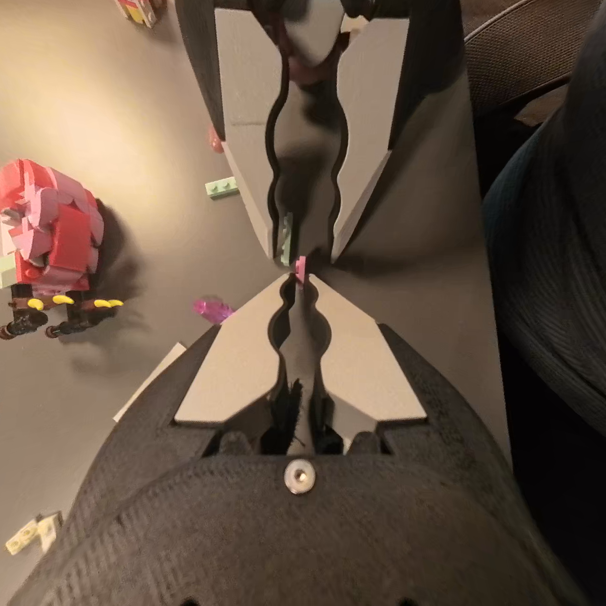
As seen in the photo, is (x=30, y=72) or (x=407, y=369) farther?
(x=30, y=72)

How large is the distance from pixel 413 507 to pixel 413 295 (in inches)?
5.06

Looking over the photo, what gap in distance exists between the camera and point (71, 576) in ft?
0.13

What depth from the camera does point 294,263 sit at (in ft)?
0.53

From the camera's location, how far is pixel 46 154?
170 mm

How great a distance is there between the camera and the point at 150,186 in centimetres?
16.7

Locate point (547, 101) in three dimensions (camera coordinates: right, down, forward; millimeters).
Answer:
(274, -227, 286)

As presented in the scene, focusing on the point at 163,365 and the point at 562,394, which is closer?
the point at 163,365

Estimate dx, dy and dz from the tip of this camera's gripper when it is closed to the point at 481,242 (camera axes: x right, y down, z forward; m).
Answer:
(0.113, -0.023, 0.008)

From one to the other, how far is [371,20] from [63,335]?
0.22 metres

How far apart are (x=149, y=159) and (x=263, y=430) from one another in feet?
0.61

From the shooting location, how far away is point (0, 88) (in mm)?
176

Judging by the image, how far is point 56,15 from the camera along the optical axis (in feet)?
0.60

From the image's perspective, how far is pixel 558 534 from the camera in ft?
0.66

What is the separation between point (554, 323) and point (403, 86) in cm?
18.3

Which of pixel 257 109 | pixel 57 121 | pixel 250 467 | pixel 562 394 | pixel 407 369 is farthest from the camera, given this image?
pixel 562 394

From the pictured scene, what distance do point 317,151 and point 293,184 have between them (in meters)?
0.03

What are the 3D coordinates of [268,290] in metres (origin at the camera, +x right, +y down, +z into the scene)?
(-0.016, -0.006, 0.117)

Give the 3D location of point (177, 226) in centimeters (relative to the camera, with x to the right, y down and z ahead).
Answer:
(-8.1, -4.9, 16.4)

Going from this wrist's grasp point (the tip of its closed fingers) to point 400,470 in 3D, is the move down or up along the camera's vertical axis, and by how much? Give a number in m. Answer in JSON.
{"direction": "down", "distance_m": 0.049}

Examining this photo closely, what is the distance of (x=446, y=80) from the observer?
0.571 ft

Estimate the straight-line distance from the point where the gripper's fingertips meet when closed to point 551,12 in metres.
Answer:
0.38

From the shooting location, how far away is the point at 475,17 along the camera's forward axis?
35.01 inches

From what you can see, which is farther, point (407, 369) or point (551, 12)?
point (551, 12)

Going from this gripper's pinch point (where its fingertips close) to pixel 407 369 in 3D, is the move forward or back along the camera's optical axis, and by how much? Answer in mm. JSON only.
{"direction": "back", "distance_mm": 74}

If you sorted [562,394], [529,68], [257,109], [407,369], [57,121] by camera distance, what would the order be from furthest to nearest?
[529,68] → [562,394] → [57,121] → [257,109] → [407,369]

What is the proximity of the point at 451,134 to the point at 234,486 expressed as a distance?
8.71 inches
